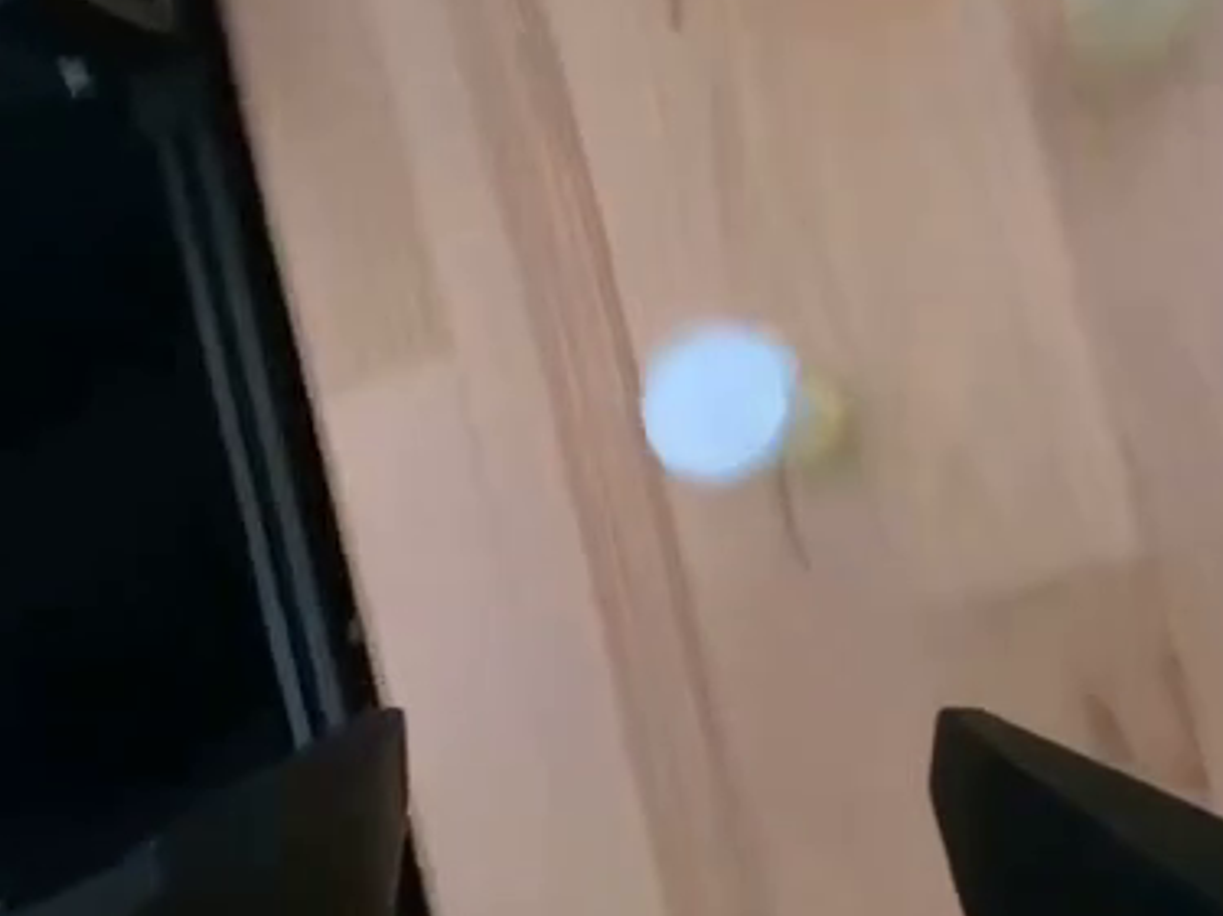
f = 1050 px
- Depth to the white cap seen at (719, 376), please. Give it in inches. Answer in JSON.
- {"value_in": 6.8}
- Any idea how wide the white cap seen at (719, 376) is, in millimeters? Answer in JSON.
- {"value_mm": 26}
